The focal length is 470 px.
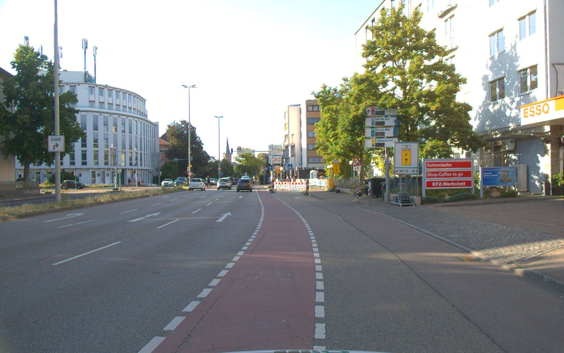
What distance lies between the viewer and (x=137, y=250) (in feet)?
33.3

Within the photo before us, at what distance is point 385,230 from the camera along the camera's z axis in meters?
14.0

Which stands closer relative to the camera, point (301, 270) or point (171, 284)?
point (171, 284)

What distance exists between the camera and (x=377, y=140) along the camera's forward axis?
2670cm

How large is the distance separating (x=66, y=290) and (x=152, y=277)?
4.05 ft

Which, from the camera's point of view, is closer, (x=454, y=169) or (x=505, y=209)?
(x=505, y=209)

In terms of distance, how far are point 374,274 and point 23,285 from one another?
5303 mm

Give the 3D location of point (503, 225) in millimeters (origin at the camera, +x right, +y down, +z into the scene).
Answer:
(6122, 1384, 13400)

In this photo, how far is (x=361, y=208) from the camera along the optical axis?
2355 centimetres

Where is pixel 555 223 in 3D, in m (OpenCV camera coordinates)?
(7.73, 1.37, 13.63)

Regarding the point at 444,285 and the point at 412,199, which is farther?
the point at 412,199

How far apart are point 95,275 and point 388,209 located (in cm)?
1567

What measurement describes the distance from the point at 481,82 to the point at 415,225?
738 inches

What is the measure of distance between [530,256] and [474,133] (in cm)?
1789

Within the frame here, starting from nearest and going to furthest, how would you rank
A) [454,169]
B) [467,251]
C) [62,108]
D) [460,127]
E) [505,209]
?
1. [467,251]
2. [505,209]
3. [454,169]
4. [460,127]
5. [62,108]

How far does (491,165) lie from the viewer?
29.5 meters

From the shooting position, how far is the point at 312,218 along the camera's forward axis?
17929 mm

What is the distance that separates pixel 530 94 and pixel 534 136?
2191mm

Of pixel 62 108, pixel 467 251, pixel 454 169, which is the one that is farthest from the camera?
pixel 62 108

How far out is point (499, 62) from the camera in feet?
93.3

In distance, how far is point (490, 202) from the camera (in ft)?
73.3

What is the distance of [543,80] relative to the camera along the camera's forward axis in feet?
80.4

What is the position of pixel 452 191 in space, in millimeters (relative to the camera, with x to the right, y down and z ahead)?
(9343, 971, 26744)
